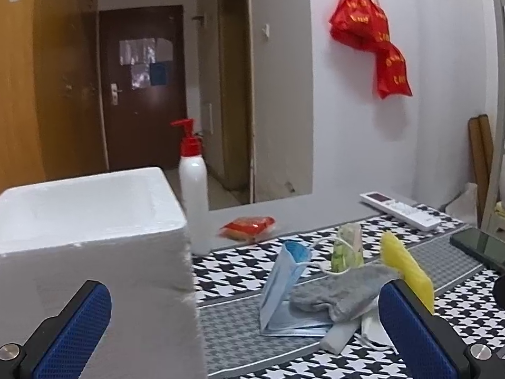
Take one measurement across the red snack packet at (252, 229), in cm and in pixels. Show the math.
Actual size ≈ 8.4 cm
Edge pixels: (220, 230), (271, 229)
Size in the image = sqrt((271 - 220)^2 + (230 - 229)^2) = 51 px
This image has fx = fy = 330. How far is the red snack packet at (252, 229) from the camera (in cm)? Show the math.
Distance = focal length * actual size / size in the image = 330 * 8.4 / 51 = 54.4 cm
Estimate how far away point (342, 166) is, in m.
1.619
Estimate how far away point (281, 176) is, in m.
1.946
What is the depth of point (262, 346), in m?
0.296
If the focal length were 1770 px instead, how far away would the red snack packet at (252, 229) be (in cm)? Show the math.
Distance = focal length * actual size / size in the image = 1770 * 8.4 / 51 = 291.5 cm
